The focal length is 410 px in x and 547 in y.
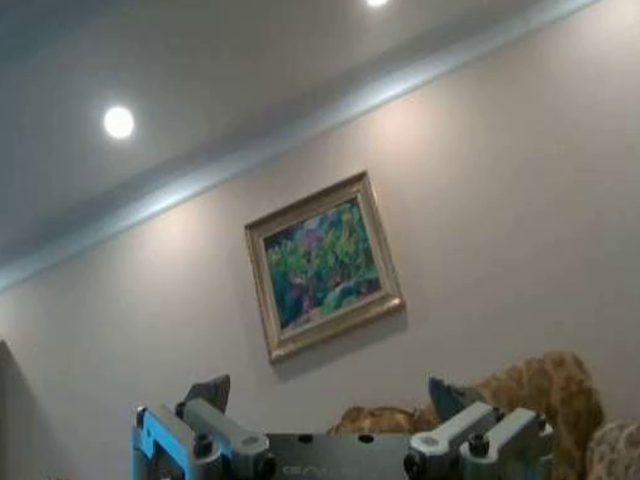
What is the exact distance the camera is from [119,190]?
103.86 inches

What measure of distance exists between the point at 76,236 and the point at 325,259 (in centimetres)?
170.1

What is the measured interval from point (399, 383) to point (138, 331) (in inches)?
61.09

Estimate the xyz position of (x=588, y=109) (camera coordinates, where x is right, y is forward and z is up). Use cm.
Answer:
(149.1, 234.1, 54.5)

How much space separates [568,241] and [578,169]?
319mm

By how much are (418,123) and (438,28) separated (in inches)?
18.60

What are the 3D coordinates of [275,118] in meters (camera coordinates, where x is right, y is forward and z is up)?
(-0.288, 2.599, 0.576)

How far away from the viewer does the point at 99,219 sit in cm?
267.4

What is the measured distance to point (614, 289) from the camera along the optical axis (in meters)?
2.091

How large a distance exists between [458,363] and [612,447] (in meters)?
0.729

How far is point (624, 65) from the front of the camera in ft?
7.788

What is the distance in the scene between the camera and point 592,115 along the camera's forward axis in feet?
7.646

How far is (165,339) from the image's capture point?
239.7 cm

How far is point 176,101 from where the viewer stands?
8.051ft

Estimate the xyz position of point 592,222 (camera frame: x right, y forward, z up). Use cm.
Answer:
(142.0, 218.8, 6.6)

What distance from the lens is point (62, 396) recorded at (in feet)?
7.922

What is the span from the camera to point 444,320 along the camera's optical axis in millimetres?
2182

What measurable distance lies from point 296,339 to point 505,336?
108.6cm
